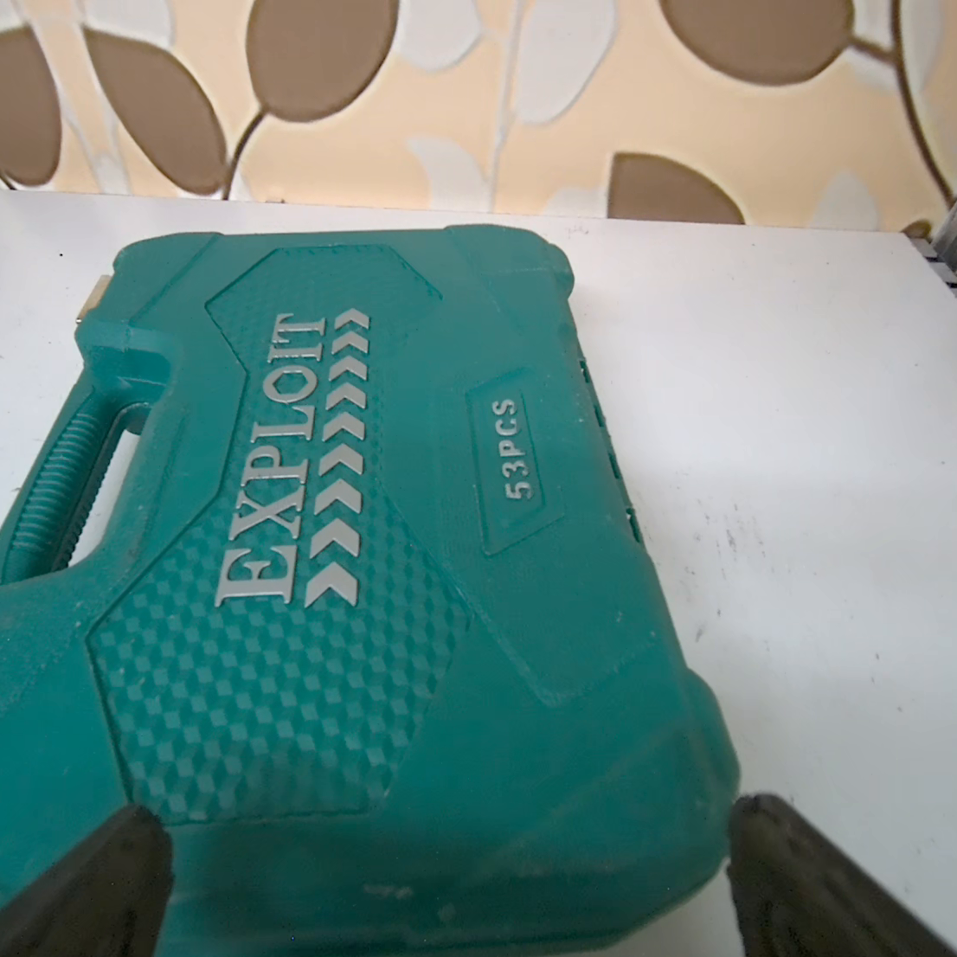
The green tool case at (353, 651): how far in front of the fingers, along the direction the hand points (centimeters)? Digits only.
Answer:
4.4
is the green tool case at (353, 651) more right than the gripper fingers
(yes/no)
Answer:
No
